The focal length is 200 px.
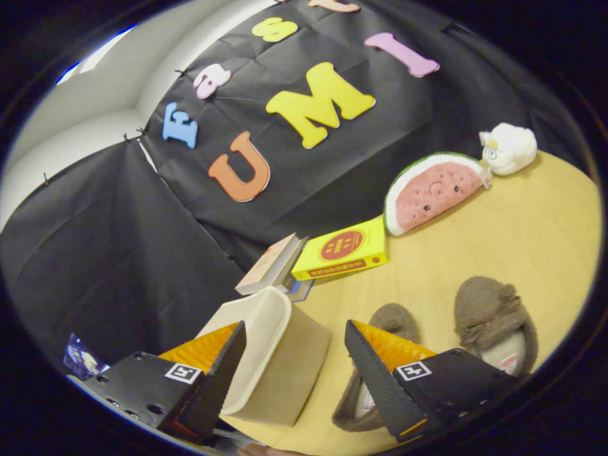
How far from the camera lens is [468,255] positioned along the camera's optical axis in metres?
0.28

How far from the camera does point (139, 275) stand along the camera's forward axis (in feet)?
2.54

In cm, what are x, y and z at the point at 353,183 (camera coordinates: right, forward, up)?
(19.4, 77.7, 20.0)

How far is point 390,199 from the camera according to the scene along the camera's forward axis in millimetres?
476

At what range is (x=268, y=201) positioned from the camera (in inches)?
37.33

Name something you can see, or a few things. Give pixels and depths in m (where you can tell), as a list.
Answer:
- tan book (270, 265): 0.606 m
- watermelon-slice cushion (434, 196): 0.396 m
- small white plush toy (507, 149)
- black cloth wall (111, 253)
- yellow book (342, 250): 0.523 m
- storage box (276, 357): 0.209 m

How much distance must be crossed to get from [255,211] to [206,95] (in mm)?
831

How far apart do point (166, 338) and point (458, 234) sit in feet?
4.06

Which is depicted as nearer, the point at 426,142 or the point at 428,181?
the point at 428,181

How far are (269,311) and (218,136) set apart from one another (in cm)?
101.1

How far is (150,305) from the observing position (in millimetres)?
736

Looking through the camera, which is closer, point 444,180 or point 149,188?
point 444,180

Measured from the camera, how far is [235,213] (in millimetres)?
1037

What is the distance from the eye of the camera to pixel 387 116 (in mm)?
599

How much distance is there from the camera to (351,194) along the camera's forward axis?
2.629 ft

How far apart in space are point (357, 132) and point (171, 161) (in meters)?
1.17

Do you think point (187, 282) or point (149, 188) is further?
point (149, 188)

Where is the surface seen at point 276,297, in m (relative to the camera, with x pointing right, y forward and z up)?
(-0.040, 0.282, -0.118)
